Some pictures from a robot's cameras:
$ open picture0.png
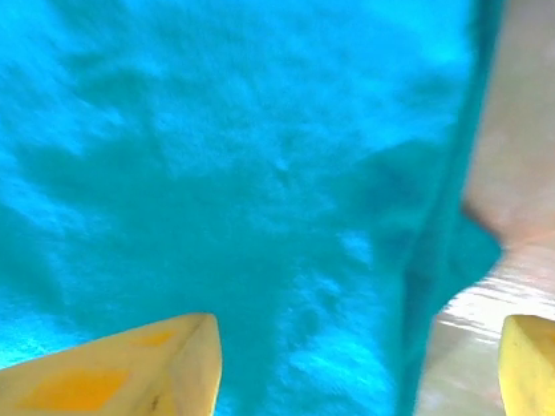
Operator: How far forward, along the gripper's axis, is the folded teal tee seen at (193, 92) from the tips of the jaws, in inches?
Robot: Around 2.6 inches
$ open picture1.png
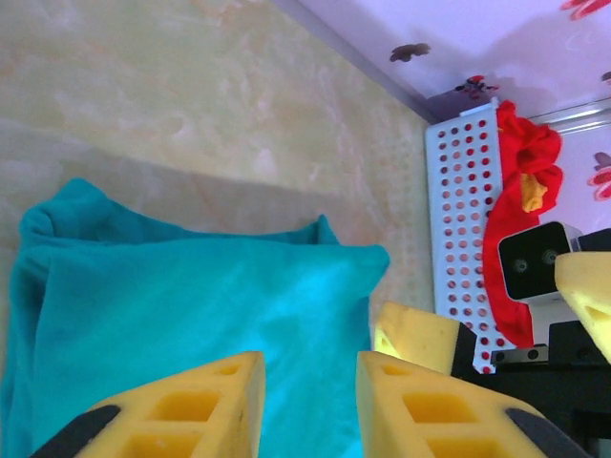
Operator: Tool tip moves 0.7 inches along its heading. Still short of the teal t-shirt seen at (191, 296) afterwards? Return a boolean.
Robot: True
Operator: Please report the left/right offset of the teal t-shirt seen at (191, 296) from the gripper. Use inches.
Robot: 1.7 inches left
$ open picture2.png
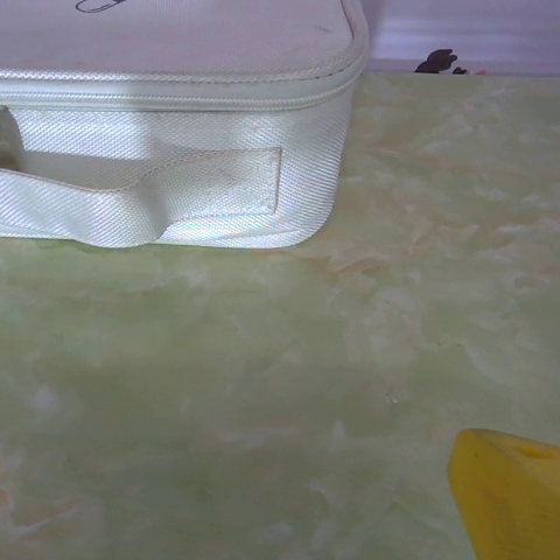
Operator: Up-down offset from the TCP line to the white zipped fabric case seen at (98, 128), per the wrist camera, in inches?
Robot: 1.4 inches up
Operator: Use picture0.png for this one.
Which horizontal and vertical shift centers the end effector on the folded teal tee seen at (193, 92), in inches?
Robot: 1.9 inches left, 0.5 inches up
